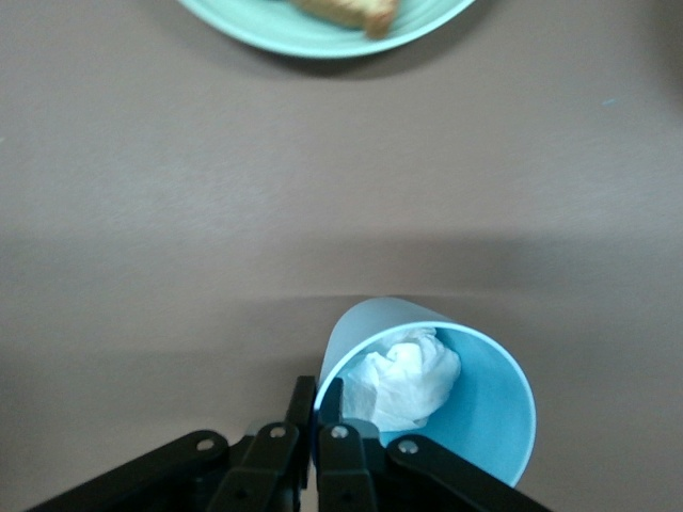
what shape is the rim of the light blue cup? round
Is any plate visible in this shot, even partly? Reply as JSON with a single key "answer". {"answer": "yes"}
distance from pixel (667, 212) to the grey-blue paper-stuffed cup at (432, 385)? Pixel (667, 212) and the grey-blue paper-stuffed cup at (432, 385) are 16.1 centimeters apart.
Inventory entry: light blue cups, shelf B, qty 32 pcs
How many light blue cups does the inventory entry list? The entry lists 32 pcs.
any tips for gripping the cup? pinch the wall gently, don't crush it
